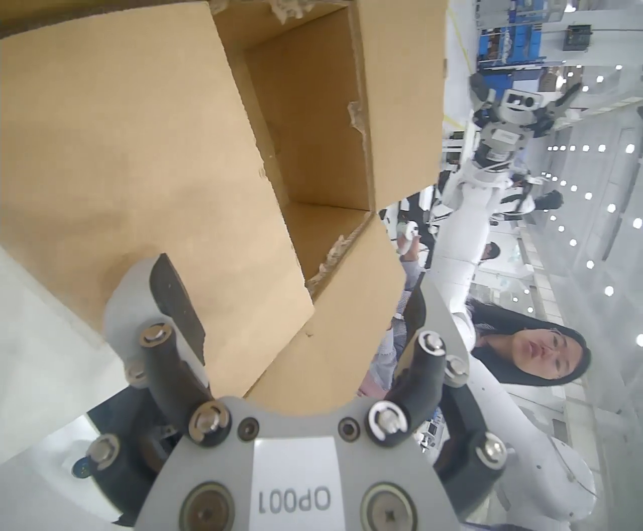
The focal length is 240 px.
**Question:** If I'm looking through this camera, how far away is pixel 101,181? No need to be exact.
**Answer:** 95 millimeters

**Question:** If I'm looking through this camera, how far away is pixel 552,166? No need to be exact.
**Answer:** 5051 millimeters

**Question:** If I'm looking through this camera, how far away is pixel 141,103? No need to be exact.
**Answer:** 99 millimeters

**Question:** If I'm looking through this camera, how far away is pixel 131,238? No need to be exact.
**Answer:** 108 millimeters

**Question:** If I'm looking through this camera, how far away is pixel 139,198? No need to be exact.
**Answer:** 107 millimeters

